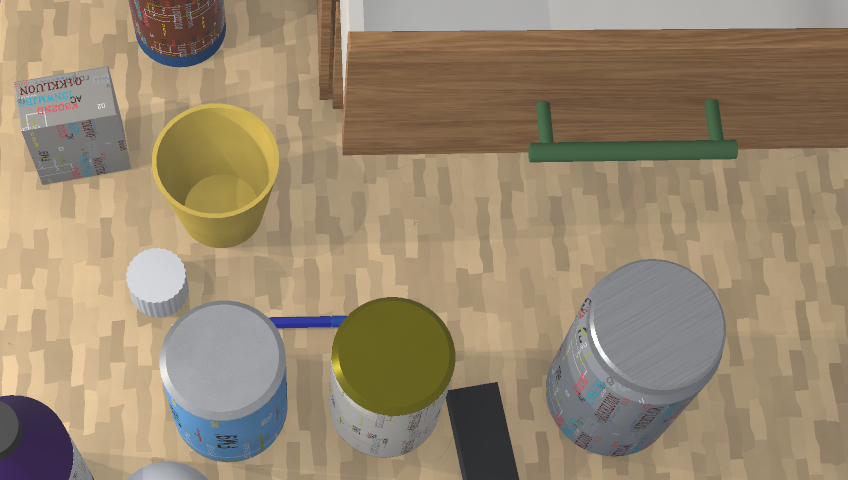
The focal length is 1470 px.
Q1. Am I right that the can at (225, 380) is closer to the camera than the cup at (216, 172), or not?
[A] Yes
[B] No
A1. [A]

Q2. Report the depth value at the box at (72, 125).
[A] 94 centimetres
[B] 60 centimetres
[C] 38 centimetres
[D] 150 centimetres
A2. [A]

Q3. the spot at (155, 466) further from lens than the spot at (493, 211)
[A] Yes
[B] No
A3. [B]

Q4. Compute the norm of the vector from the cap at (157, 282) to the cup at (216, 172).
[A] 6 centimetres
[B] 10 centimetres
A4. [B]

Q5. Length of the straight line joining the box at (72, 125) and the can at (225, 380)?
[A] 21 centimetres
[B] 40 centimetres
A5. [A]

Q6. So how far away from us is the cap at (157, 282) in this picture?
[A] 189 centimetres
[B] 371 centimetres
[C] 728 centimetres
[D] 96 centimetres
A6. [D]

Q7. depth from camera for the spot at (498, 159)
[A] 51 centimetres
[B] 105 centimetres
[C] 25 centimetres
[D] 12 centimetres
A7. [B]

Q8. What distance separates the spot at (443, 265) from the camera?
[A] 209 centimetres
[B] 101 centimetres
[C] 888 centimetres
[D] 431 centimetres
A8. [B]

